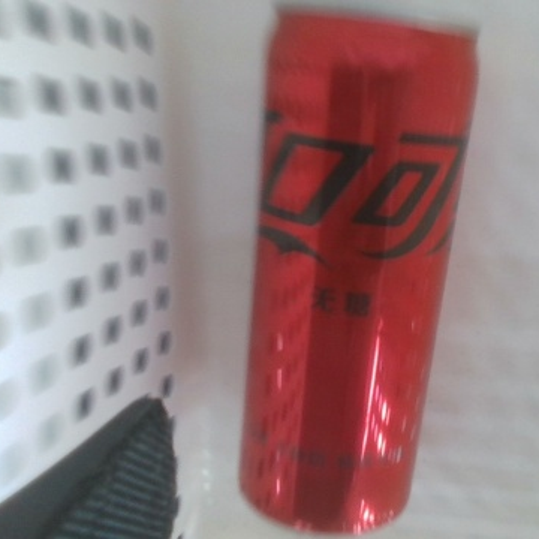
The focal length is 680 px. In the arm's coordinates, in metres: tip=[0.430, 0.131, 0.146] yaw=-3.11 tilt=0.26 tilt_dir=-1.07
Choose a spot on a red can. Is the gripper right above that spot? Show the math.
Red can: at (372, 72)
Where the gripper would land: (412, 339)
Gap right in the image ≈ -0.006 m
Gap up in the image ≈ 0.068 m
Image right, in the arm's axes = (cos(yaw), sin(yaw)) = (cos(-3.11), sin(-3.11)) = (-1.000, -0.032)
Image up, in the arm's axes = (-sin(yaw), cos(yaw)) = (0.032, -1.000)
Move = gap right × image right + gap up × image up = -0.006 × (-1.000, -0.032) + 0.068 × (0.032, -1.000) = (0.008, -0.068) m
New position = tip + move = (0.430, 0.131) + (0.008, -0.068) = (0.438, 0.063) m
Length of the move = √(0.008² + (-0.068)²) = 0.068 m
Lined up (within 0.02 m)? 0.068 ≥ 0.02, so no
